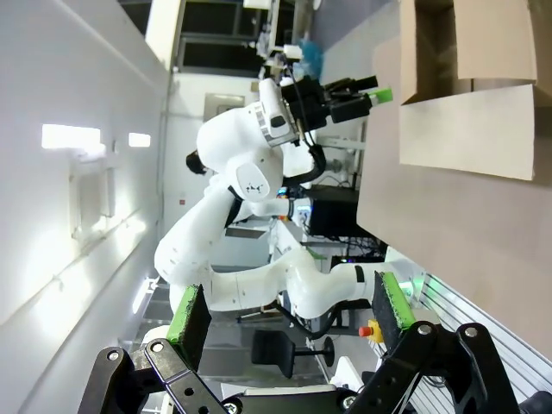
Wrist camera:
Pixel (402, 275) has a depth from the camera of 31.8 in.
